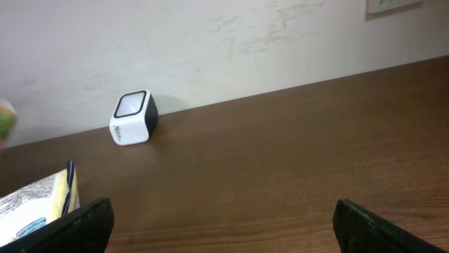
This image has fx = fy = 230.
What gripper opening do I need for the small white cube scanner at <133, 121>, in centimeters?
Around 11.9 centimeters.
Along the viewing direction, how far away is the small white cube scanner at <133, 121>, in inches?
Around 20.1 inches.
